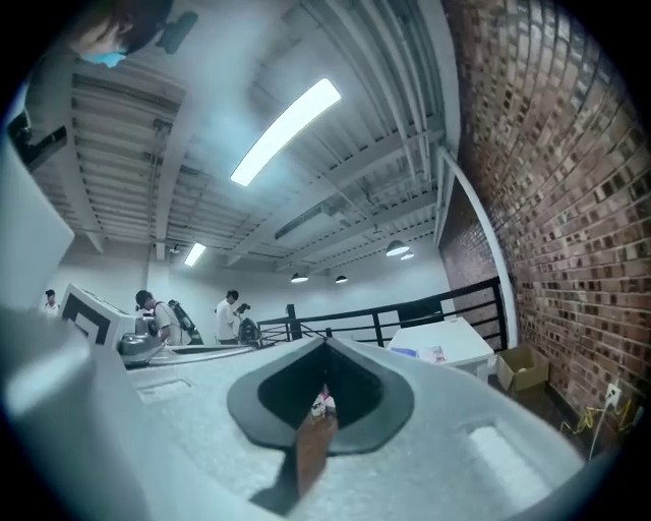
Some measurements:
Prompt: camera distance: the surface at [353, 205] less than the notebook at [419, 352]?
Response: No.

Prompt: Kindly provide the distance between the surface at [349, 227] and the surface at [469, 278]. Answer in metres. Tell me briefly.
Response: 3.05 meters

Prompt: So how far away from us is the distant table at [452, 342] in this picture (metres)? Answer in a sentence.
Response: Its depth is about 0.70 meters.

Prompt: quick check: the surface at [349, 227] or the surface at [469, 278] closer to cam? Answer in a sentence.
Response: The surface at [469, 278] is the nearer one.

